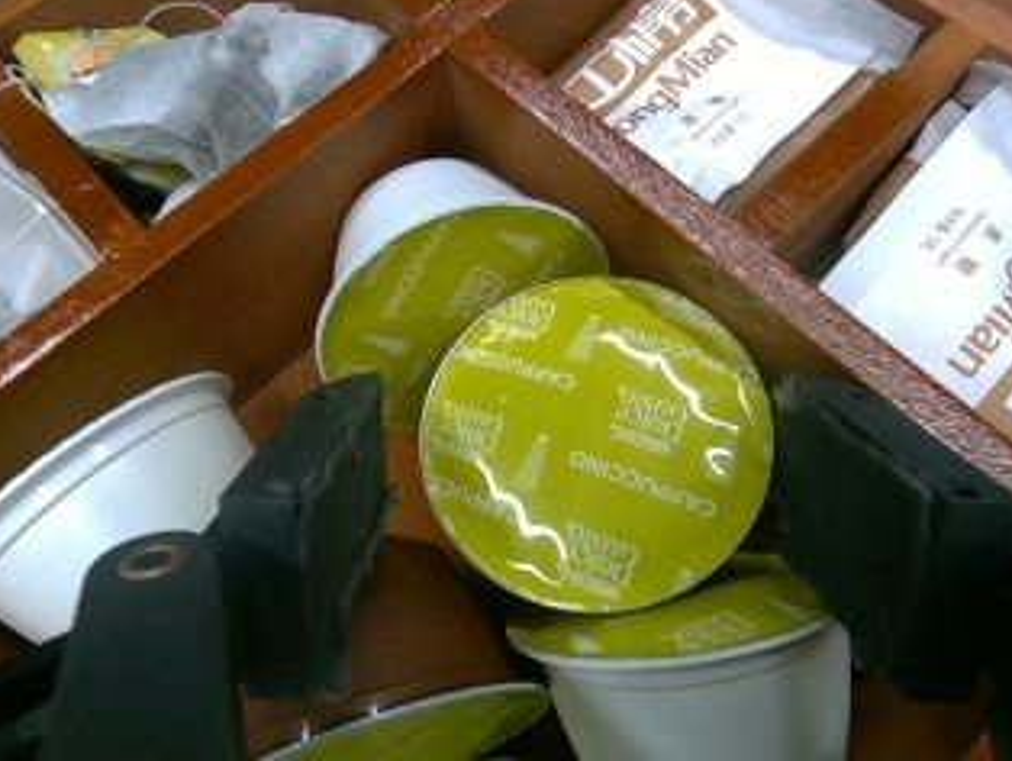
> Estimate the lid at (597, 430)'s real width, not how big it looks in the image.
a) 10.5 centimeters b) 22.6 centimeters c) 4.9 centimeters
c
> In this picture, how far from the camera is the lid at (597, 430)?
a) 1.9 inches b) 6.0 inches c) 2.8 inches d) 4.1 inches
d
